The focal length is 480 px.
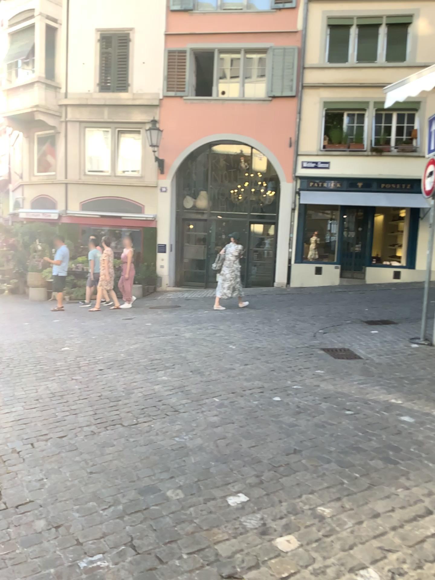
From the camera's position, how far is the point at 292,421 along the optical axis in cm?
364

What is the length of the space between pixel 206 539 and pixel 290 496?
1.85ft

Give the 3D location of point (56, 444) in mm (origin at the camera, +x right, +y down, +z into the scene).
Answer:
(-1098, 1101, 3281)

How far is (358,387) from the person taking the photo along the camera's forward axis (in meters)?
4.53

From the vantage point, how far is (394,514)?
2.31 m

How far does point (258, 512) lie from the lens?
235cm

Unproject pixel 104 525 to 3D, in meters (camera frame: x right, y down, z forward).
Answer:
(-0.53, 1.15, 2.27)

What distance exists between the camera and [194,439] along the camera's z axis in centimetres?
330

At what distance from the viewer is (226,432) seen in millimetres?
3416

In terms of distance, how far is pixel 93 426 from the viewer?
3600 mm

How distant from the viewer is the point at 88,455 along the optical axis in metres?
3.08

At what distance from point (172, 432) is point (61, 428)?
0.85m

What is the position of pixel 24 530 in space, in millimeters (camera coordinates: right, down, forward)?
(-904, 1163, 2256)

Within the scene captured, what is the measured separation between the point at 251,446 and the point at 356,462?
666 mm

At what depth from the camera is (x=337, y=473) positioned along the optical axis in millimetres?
2766
